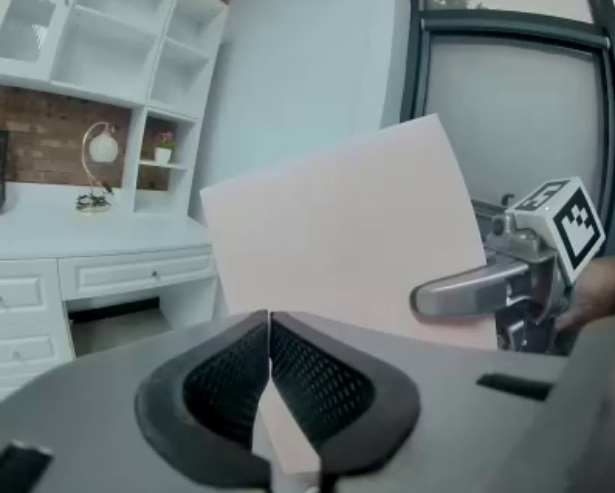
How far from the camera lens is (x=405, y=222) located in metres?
0.190

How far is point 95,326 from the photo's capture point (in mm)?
1027

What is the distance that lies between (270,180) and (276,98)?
975 mm

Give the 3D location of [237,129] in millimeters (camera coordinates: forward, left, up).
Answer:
(1078, 354, 610)

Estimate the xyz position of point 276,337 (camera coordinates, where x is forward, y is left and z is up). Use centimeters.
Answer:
(10.5, 1.3, -4.1)

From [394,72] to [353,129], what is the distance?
269 millimetres

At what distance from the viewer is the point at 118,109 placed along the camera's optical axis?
0.816 metres

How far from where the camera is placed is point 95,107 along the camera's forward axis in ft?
2.357

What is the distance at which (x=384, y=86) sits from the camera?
2.194 ft

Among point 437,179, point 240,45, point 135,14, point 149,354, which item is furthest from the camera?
point 240,45

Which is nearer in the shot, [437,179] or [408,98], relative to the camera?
[437,179]

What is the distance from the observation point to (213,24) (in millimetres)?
823

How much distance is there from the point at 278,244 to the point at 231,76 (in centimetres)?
133.0

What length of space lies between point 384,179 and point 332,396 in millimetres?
162

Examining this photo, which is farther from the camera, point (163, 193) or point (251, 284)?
point (163, 193)

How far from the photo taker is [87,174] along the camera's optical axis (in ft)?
2.716

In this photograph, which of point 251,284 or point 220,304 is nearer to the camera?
point 251,284

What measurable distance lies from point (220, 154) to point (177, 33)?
2.475ft

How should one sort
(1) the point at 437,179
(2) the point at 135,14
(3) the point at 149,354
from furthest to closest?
(2) the point at 135,14
(1) the point at 437,179
(3) the point at 149,354

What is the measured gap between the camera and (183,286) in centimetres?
117.2

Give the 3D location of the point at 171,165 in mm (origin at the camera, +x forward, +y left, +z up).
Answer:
(937, 644, 375)

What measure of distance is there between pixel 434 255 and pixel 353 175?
0.306 ft

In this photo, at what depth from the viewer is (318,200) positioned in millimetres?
193
